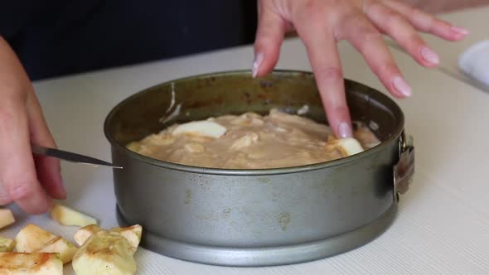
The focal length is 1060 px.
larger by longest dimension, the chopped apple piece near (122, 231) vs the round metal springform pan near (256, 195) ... the round metal springform pan
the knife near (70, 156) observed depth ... 33.7 inches
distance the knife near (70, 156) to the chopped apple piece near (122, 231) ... 3.0 inches
